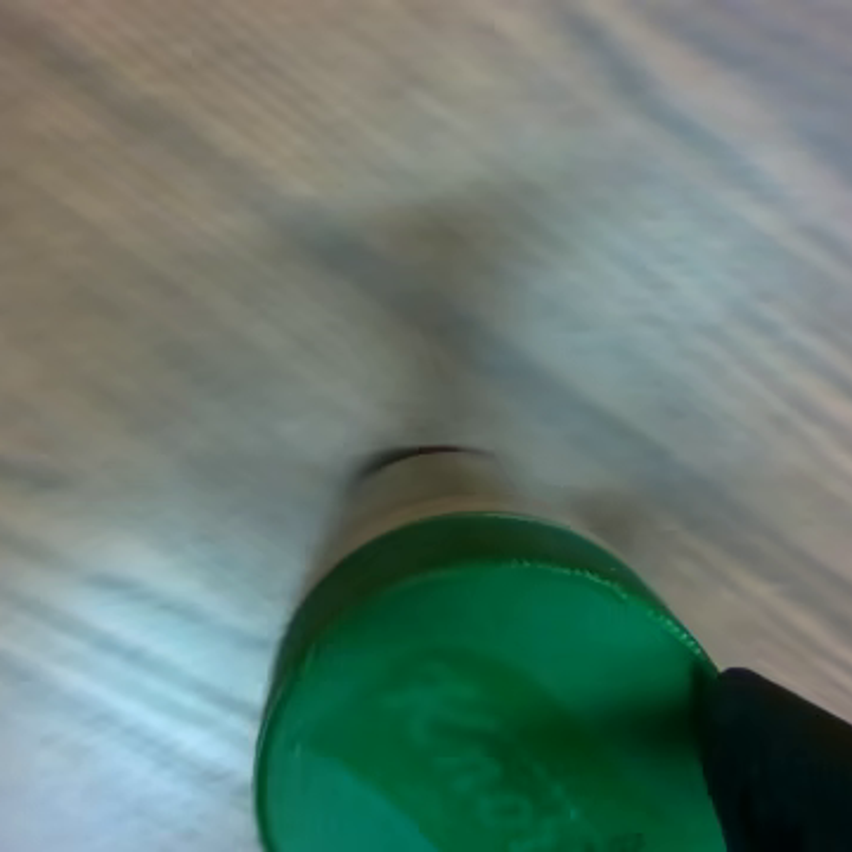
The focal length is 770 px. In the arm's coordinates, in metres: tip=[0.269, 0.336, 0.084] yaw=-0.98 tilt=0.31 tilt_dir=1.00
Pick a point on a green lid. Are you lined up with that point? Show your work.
Green lid: at (493, 666)
Where the gripper would land: (335, 702)
Gap right in the picture: about 0.019 m
Gap up in the picture: about 0.005 m
Picture right, in the arm's axes = (cos(yaw), sin(yaw)) = (cos(-0.98), sin(-0.98)) = (0.557, -0.830)
Picture up, in the arm's axes = (-sin(yaw), cos(yaw)) = (0.830, 0.557)
Move = gap right * picture right + gap up * picture up = 0.019 * (0.557, -0.830) + 0.005 * (0.830, 0.557) = (0.015, -0.013) m
Target = tip + move = (0.269, 0.336) + (0.015, -0.013) = (0.284, 0.323) m
Length of the move = sqrt(0.015^2 + (-0.013)^2) = 0.01985 m
Lined up (within 0.02 m)? 0.01985 < 0.02, so yes
